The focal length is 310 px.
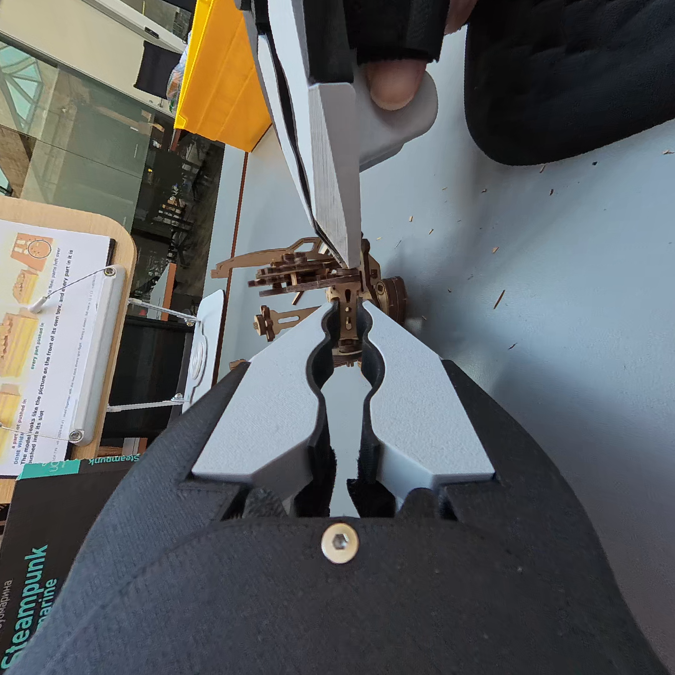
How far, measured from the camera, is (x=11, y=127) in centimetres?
317.6

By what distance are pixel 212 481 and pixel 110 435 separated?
136.3 cm

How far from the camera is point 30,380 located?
36.5cm

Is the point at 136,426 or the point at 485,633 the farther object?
the point at 136,426

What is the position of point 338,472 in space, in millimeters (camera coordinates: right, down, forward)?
(2, 84, 198)

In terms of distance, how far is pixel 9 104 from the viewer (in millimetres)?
3173

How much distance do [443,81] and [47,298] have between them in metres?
0.456

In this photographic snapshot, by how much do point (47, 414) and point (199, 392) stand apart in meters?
0.173

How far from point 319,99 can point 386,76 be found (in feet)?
0.094

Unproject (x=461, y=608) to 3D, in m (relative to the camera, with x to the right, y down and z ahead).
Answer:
(0.018, 0.038, 0.044)

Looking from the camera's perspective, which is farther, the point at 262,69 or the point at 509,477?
the point at 262,69

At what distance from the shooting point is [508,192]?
13.0cm

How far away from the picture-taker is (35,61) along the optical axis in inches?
129.78

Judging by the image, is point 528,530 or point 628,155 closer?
point 528,530

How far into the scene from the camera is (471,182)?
0.146 m

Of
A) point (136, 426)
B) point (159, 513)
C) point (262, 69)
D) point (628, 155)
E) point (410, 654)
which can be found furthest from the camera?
point (136, 426)

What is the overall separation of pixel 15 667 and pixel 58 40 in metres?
5.566

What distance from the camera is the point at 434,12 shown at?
0.306 ft

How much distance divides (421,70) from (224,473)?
0.138 m

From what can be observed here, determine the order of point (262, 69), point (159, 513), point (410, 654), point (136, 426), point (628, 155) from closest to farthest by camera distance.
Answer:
point (410, 654) → point (159, 513) → point (628, 155) → point (262, 69) → point (136, 426)

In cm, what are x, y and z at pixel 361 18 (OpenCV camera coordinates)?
(0.8, -9.9, 9.2)

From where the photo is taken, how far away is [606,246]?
100mm

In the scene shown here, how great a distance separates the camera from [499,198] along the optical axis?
13.3 cm
